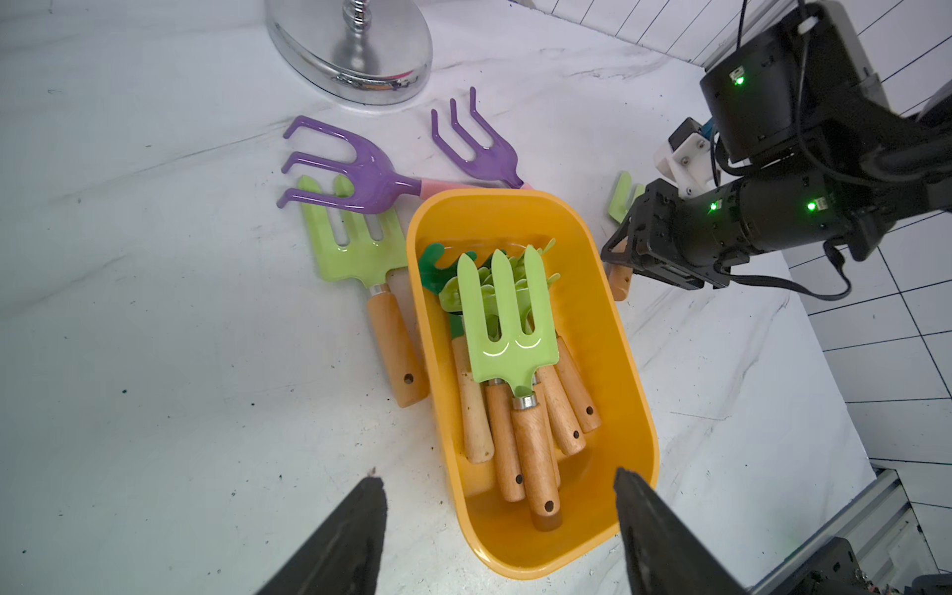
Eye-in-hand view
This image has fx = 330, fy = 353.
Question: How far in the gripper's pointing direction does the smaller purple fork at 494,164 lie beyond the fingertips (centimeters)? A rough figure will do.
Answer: Along where the gripper points, the separation between its tips and the smaller purple fork at 494,164 is 31 centimeters.

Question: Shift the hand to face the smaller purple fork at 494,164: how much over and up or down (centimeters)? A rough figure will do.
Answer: For a straight-on approach to the smaller purple fork at 494,164, shift the end effector 0 centimeters to the right and 5 centimeters up.

